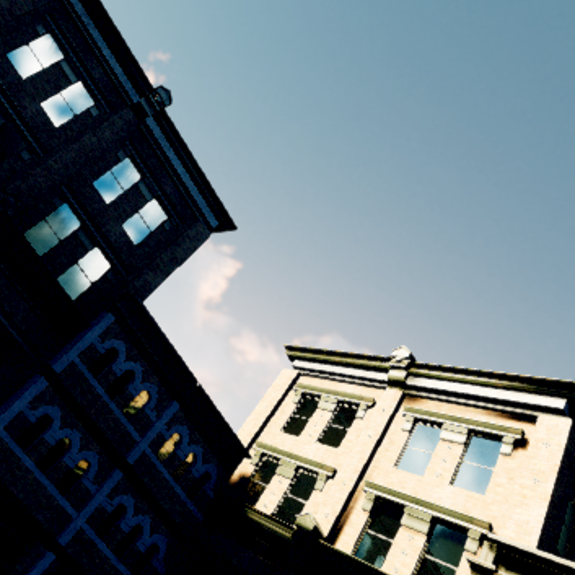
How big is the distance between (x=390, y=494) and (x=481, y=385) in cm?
460

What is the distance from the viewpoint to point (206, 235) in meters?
20.0

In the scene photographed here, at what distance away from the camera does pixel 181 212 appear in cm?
1946

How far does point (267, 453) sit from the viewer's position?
2058 cm

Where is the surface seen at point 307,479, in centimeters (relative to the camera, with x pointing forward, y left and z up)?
(1927, -42, -638)

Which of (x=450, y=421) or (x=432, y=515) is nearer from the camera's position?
(x=432, y=515)

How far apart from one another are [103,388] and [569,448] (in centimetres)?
1337

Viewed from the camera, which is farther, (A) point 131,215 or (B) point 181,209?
(B) point 181,209

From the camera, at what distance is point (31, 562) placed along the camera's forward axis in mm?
15036

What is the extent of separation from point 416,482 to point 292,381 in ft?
23.1

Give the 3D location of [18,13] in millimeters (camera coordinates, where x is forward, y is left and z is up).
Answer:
(14382, 8538, 8671)

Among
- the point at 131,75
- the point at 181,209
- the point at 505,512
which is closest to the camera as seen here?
the point at 505,512

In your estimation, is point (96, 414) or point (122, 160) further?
point (122, 160)

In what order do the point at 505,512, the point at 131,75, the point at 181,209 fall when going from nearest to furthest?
the point at 505,512
the point at 131,75
the point at 181,209

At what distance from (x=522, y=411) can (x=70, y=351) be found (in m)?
13.7

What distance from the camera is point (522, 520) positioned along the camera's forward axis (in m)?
15.1

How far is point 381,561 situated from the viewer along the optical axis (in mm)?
16145

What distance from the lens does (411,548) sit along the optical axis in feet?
52.4

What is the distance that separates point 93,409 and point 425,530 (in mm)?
10066

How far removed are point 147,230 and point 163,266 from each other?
1.45m

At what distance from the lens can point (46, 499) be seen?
15.3 meters

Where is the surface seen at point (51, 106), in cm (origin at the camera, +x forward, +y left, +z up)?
(1562, 786, 599)

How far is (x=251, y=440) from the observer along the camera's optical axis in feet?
70.5
